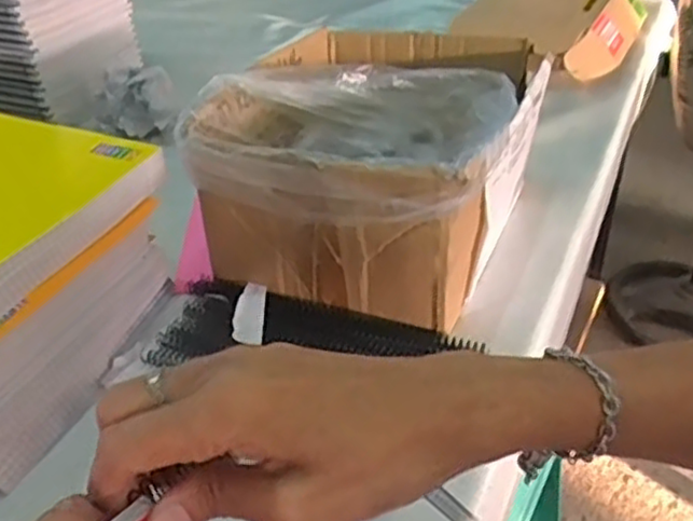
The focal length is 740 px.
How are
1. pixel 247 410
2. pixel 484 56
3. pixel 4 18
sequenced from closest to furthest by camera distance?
pixel 247 410
pixel 484 56
pixel 4 18

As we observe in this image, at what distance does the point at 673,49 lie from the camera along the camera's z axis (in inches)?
54.05

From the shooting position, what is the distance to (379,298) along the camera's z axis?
625mm

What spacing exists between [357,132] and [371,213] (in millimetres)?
188

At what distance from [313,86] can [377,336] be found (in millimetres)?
242

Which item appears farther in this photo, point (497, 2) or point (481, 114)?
point (497, 2)

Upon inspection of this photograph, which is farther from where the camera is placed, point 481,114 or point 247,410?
point 481,114

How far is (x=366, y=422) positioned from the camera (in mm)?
256

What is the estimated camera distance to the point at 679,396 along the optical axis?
29.9cm

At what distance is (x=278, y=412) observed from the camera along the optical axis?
0.819ft

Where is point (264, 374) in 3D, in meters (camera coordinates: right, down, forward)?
(-0.028, 0.040, 0.258)

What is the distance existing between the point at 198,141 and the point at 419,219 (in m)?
0.19

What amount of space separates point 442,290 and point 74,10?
0.63 meters

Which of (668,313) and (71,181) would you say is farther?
(668,313)

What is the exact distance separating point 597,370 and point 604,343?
1486mm

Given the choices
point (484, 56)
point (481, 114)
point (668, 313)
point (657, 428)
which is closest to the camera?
point (657, 428)

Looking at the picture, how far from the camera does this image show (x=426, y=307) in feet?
2.00

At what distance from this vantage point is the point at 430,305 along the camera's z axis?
1.995 ft

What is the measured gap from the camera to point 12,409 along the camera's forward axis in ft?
1.70

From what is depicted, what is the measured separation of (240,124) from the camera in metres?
0.70

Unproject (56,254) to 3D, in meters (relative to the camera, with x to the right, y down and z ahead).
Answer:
(-0.204, -0.005, 0.525)

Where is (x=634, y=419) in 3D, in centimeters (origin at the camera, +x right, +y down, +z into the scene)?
(11.4, 6.3, 29.4)

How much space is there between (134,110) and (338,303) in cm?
42.0
